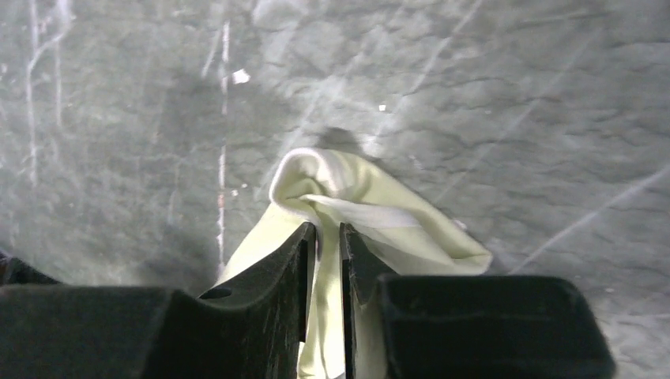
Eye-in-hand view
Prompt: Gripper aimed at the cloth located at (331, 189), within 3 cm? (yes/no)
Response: Yes

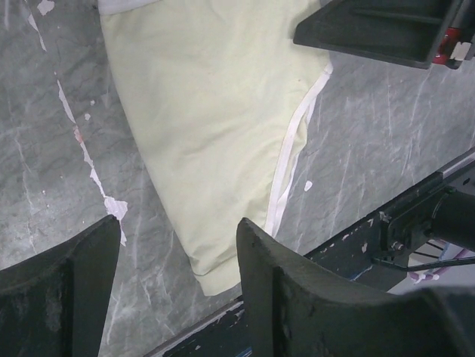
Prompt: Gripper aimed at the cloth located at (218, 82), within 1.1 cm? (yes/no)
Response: No

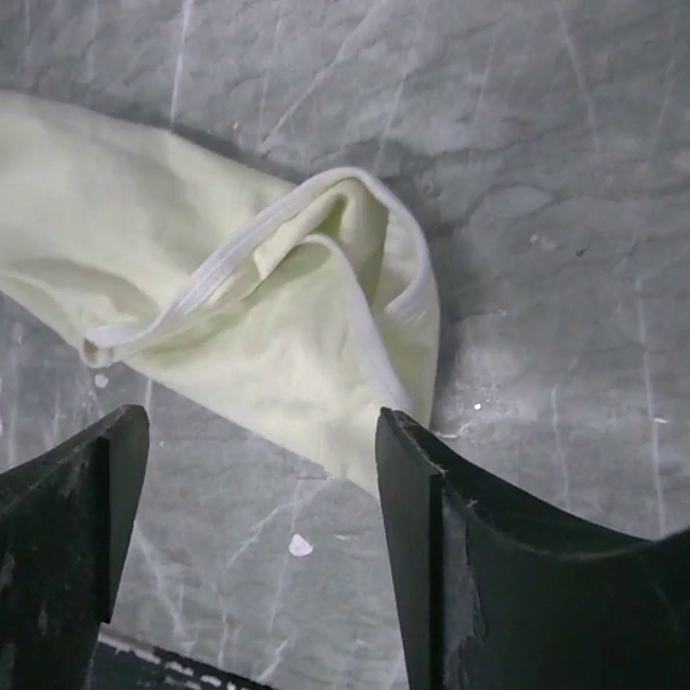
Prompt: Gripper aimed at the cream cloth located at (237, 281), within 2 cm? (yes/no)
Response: Yes

